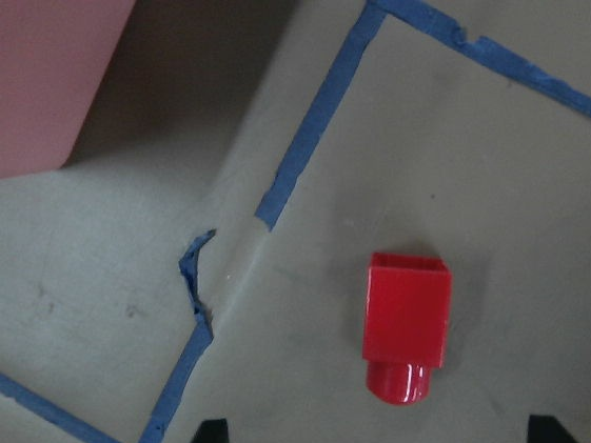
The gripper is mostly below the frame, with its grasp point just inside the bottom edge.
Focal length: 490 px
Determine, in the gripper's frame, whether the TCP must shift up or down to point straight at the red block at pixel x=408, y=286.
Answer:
up
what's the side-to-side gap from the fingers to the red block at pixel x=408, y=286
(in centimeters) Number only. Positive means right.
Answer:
1.4
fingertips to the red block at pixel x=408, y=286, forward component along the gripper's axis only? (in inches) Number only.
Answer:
1.0
